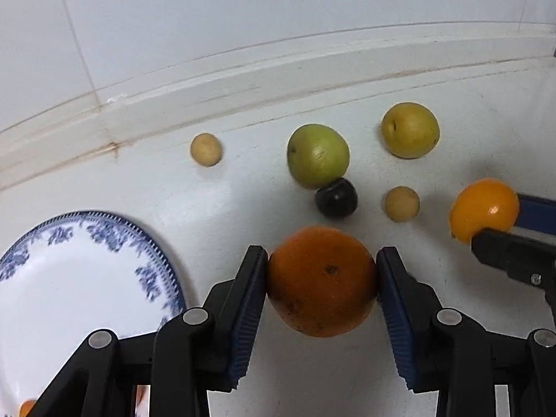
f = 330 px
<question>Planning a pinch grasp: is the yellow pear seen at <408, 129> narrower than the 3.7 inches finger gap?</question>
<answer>Yes.</answer>
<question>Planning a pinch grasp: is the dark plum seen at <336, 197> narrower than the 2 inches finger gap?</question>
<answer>Yes.</answer>
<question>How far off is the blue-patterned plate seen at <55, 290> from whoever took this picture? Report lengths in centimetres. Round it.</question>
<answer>It's about 18 centimetres away.</answer>
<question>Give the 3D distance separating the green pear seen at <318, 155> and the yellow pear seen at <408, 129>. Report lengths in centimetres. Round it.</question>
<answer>Looks like 8 centimetres.</answer>
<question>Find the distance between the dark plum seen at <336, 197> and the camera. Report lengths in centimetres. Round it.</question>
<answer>The depth is 23 centimetres.</answer>
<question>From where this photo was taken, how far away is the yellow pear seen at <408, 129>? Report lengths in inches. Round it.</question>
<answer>It's roughly 10 inches from the lens.</answer>
